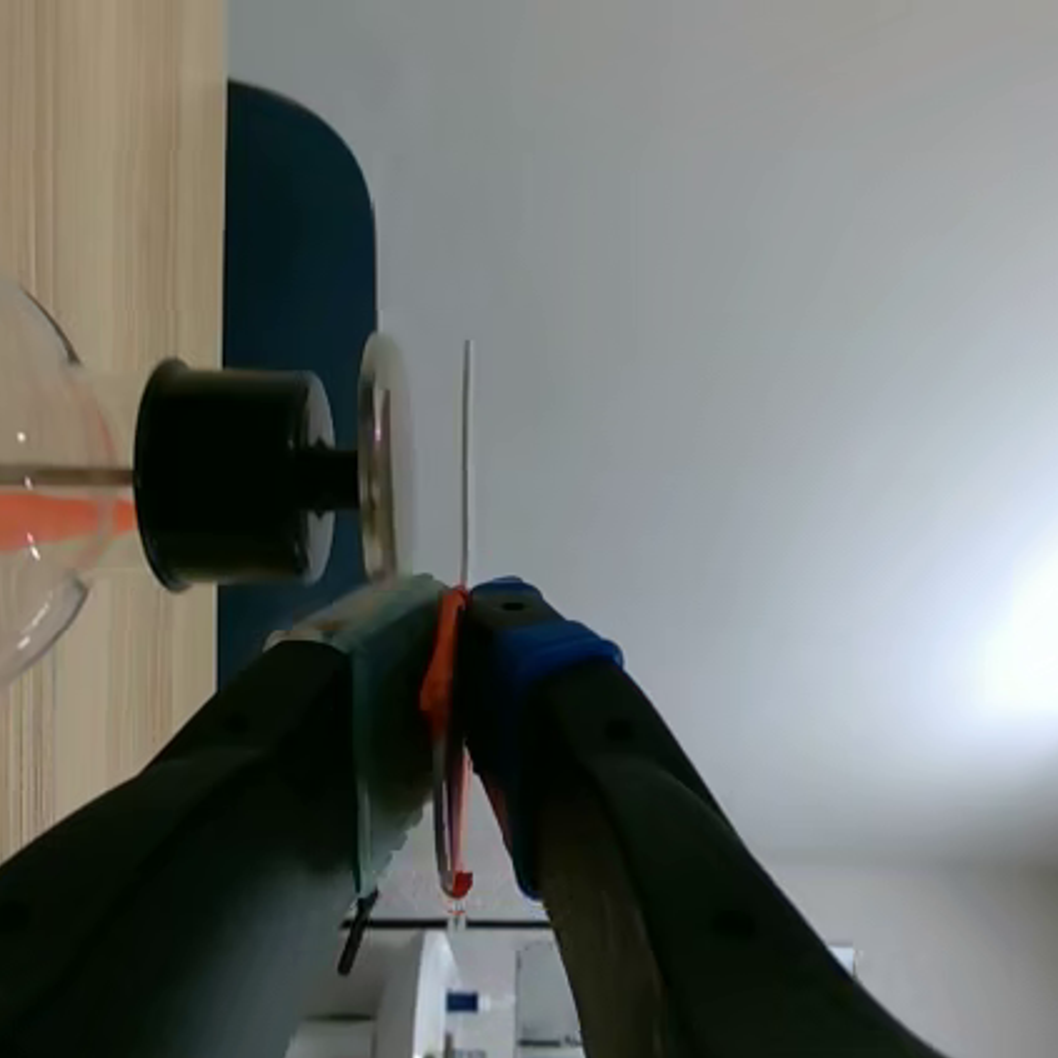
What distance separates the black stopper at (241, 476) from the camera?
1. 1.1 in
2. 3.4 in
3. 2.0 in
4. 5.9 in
4.
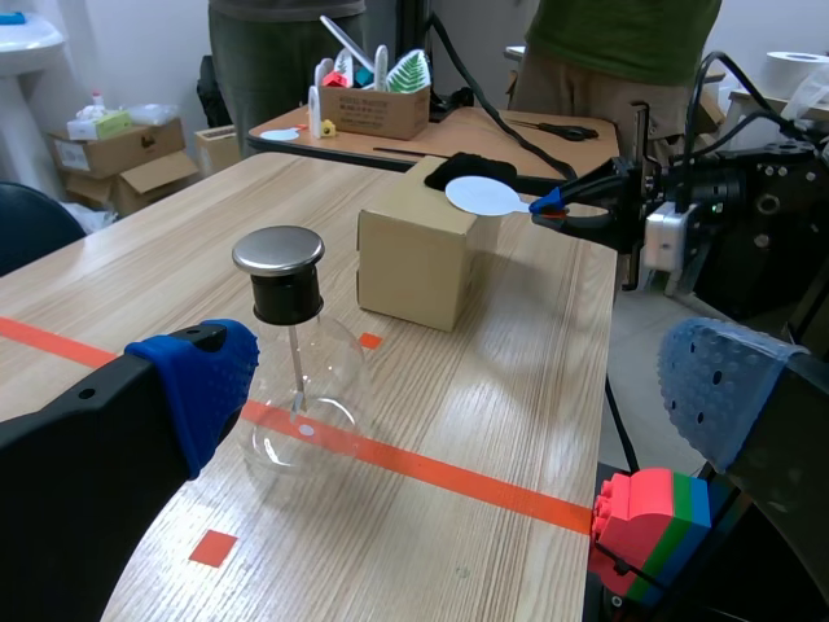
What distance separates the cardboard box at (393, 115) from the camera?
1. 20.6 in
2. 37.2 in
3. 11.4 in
2.
